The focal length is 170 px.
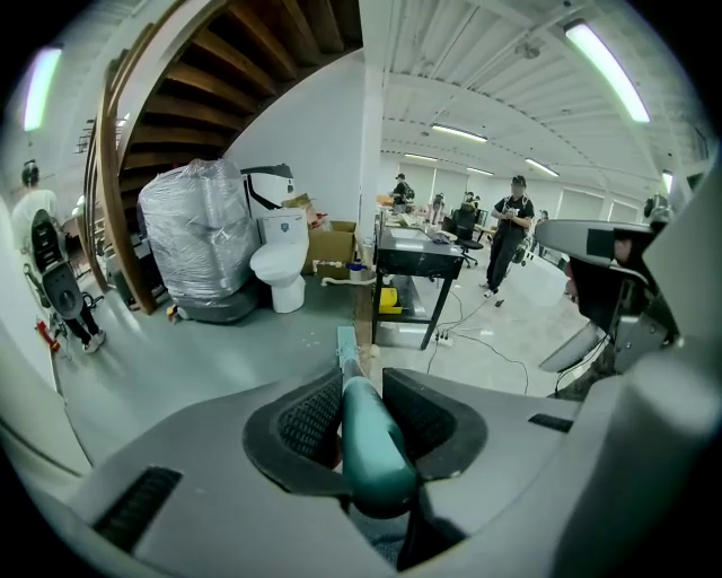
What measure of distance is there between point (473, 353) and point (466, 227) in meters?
2.799

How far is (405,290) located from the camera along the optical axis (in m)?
1.594

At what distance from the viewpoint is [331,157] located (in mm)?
1691

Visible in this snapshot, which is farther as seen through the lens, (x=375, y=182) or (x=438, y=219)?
(x=438, y=219)

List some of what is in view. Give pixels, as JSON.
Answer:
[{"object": "teal mop handle", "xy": [372, 440]}]

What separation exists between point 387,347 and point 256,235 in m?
1.517

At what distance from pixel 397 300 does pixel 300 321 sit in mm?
797

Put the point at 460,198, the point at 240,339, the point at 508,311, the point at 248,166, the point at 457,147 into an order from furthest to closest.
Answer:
the point at 460,198 > the point at 457,147 > the point at 508,311 > the point at 248,166 > the point at 240,339

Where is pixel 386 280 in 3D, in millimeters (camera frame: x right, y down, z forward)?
(273, -60, 1708)

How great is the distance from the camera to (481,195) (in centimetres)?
590.5

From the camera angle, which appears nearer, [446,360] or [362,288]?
[446,360]

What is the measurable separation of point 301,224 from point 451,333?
71.37 inches

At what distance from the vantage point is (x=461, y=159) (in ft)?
15.920

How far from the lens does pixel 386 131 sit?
4009mm

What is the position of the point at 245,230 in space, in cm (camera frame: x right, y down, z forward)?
(-89.0, -43.6, 116.4)

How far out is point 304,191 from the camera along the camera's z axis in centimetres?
184.4

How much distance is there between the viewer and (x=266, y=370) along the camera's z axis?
0.901m

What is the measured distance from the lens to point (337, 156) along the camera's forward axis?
1694mm
